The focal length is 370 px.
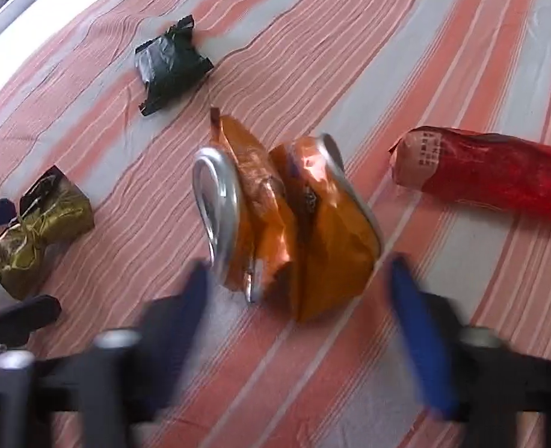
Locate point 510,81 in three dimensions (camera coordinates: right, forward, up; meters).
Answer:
(0.136, 0.170, 0.078)

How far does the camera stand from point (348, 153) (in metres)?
0.176

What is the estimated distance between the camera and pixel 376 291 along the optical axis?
145mm

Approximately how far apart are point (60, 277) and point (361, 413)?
170mm

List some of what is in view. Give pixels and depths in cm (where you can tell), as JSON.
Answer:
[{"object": "red packet", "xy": [513, 177], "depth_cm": 12.5}, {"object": "crushed orange soda can", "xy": [296, 225]}]

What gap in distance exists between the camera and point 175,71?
0.690ft

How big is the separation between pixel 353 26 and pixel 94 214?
0.662ft

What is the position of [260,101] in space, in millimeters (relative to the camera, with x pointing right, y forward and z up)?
(-9, 203, 69)

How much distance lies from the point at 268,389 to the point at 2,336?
12.4cm

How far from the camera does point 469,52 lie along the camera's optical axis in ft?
0.609

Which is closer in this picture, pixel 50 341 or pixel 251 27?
pixel 50 341

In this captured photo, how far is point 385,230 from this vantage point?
0.510 feet

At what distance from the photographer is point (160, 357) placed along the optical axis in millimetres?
78

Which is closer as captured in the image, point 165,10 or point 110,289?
point 110,289

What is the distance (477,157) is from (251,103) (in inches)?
5.03

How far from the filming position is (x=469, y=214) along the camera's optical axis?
148mm

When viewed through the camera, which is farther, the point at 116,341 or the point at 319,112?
the point at 319,112

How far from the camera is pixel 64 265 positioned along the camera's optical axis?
0.617ft
